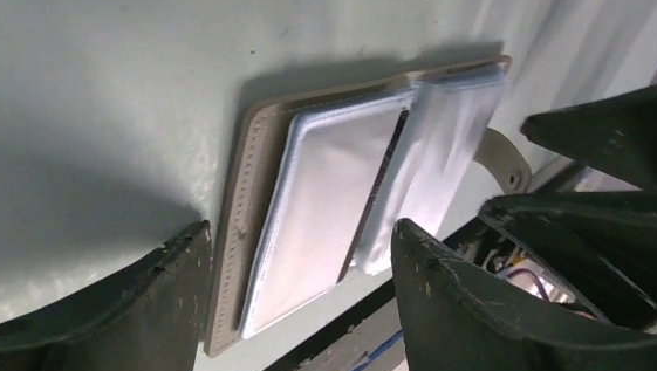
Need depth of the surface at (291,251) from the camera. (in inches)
Approximately 7.1 inches.
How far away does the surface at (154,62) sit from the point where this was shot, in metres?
Approximately 0.106 metres.
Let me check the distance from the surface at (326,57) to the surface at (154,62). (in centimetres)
Approximately 5.6 centimetres.
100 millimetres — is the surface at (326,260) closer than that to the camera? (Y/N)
N.
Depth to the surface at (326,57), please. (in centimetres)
Approximately 14.7 centimetres.
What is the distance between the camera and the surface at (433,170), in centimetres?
Approximately 22.6 centimetres.
